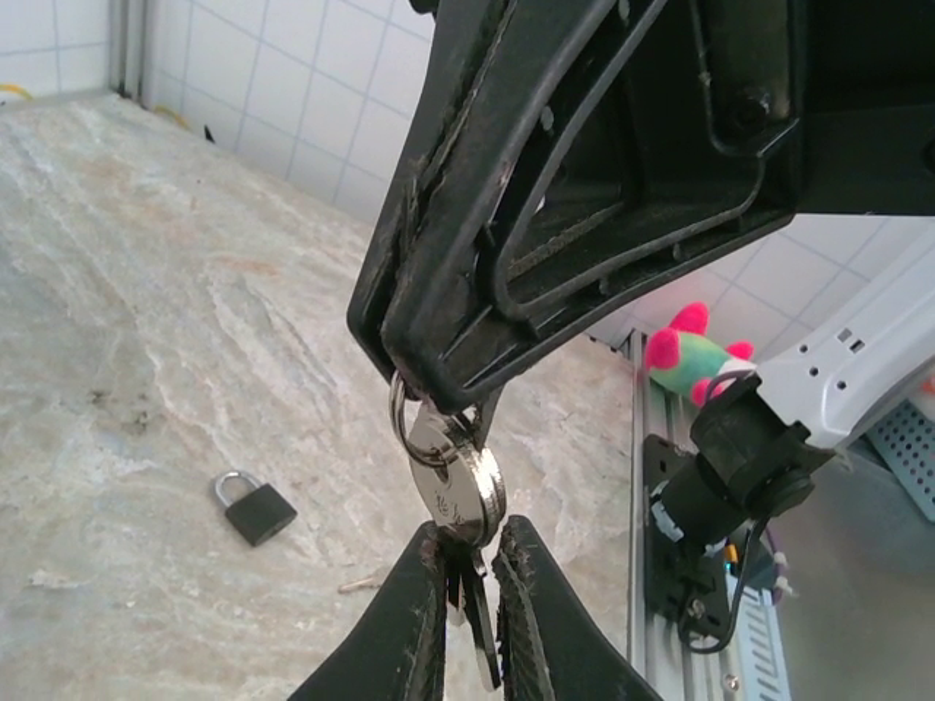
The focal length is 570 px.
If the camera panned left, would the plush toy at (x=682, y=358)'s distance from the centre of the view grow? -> yes
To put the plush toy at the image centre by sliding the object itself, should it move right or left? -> left
